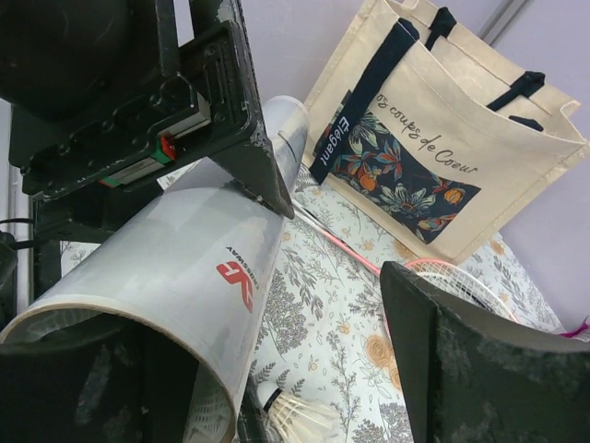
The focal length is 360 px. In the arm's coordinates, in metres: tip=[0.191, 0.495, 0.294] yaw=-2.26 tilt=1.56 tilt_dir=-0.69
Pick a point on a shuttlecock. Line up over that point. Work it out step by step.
Shuttlecock: at (301, 422)
Spot straight below the gripper: (206, 415)
Offset right in the image ≈ 0.082 m
Offset up in the image ≈ -0.009 m
Image right, in the arm's axes = (cos(yaw), sin(yaw)) = (cos(-2.26), sin(-2.26)) = (-0.636, -0.772)
Image up, in the arm's axes = (-sin(yaw), cos(yaw)) = (0.772, -0.636)
Move = offset right * image right + offset up * image up = 0.082 * (-0.636, -0.772) + (-0.009) * (0.772, -0.636) = (-0.059, -0.058) m
New position = tip + move = (0.191, 0.495) + (-0.059, -0.058) = (0.132, 0.437) m
Distance to move = sqrt((-0.059)^2 + (-0.058)^2) = 0.083 m
Already lined up (within 0.02 m)? 0.083 >= 0.02, so no
